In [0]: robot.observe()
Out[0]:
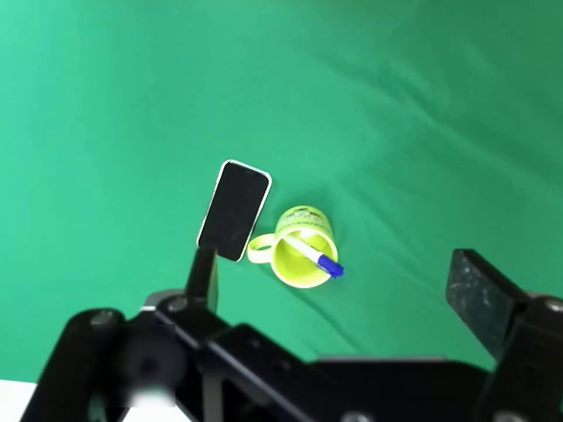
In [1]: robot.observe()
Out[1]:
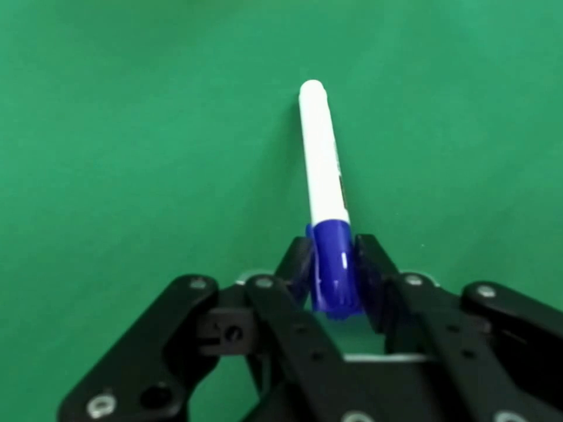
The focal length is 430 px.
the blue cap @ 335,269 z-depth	15.6 cm
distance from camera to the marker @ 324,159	19.4 cm
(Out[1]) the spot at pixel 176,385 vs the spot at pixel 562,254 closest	The spot at pixel 176,385
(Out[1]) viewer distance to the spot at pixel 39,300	21.7 cm
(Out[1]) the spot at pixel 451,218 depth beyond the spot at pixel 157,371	13.9 cm
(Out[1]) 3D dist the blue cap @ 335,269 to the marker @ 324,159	5.8 cm
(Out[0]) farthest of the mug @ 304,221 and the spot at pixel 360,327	The spot at pixel 360,327
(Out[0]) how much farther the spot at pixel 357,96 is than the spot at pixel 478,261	43.6 cm
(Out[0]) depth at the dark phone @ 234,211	63.7 cm
